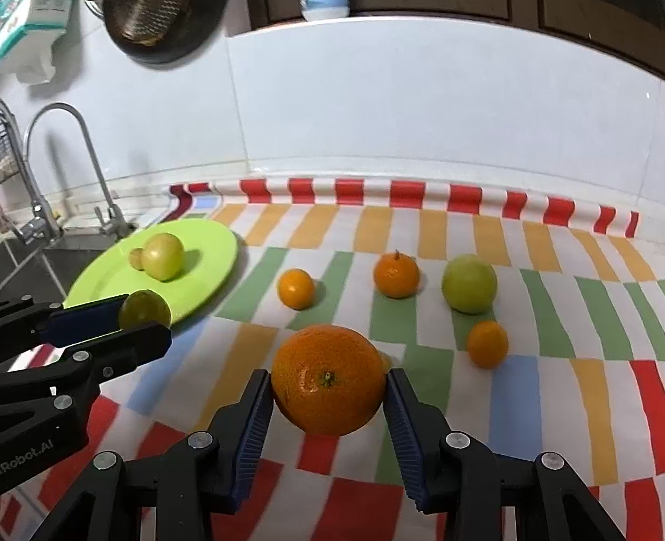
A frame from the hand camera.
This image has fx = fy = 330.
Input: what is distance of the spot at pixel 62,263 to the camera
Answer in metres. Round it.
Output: 0.46 metres or so.
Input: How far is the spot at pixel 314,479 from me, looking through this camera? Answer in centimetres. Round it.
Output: Depth: 17 centimetres.
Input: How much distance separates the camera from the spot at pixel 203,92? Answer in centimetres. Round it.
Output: Roughly 40 centimetres.
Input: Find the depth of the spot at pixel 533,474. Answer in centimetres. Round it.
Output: 6 centimetres from the camera.
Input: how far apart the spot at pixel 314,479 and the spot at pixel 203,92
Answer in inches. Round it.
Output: Approximately 19 inches.
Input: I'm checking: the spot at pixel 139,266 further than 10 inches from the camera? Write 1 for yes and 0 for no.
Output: 1
